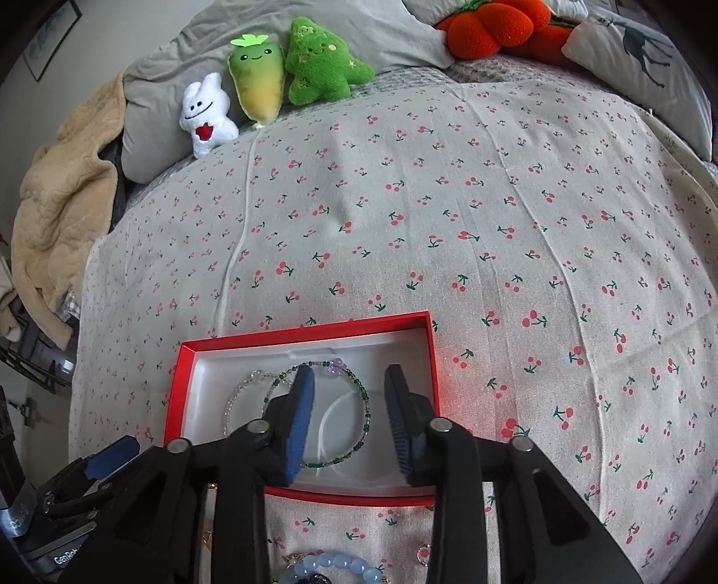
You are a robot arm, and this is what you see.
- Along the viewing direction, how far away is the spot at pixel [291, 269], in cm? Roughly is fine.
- About 24 centimetres.
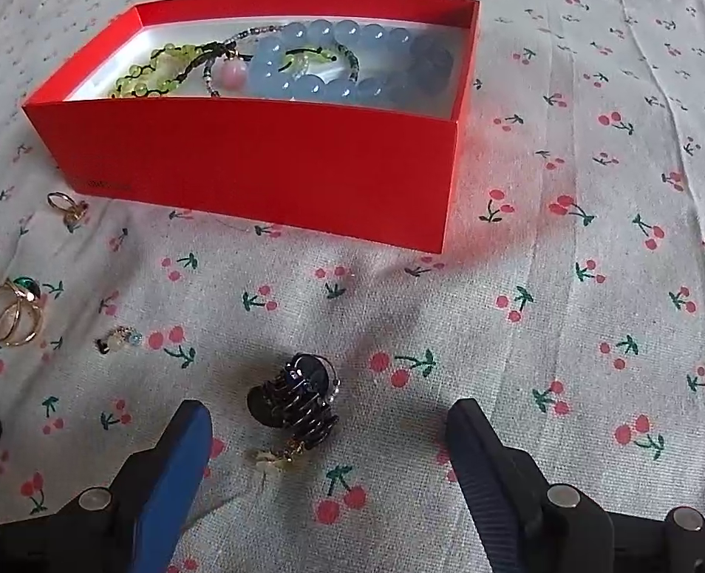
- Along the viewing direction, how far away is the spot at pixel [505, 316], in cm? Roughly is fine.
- About 14 centimetres.
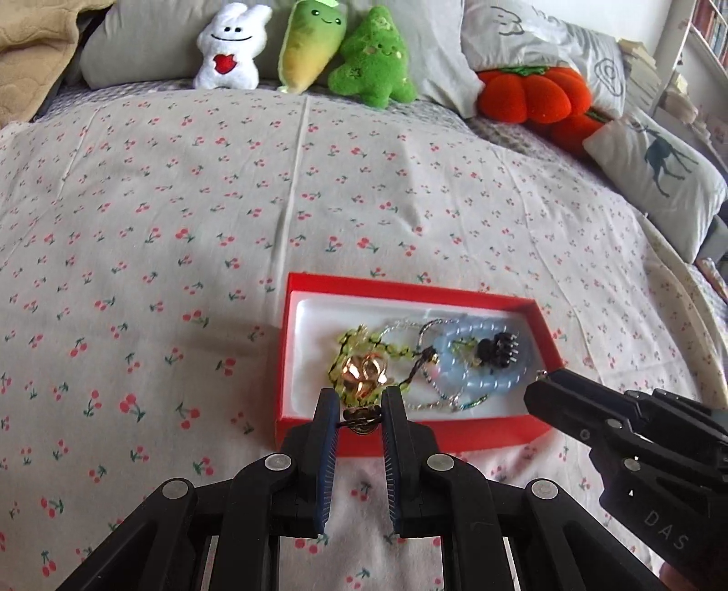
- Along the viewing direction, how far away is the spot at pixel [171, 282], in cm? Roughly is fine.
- About 22 centimetres.
